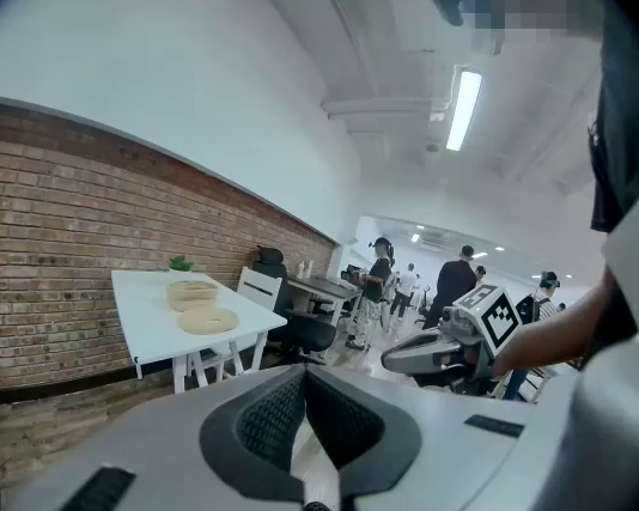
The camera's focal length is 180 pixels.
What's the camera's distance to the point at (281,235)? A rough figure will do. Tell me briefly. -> Around 197 cm.
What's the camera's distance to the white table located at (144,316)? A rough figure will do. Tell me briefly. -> Around 41 cm.
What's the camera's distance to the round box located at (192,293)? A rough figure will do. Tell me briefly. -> Around 57 cm.
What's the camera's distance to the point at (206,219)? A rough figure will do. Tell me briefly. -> Around 114 cm.
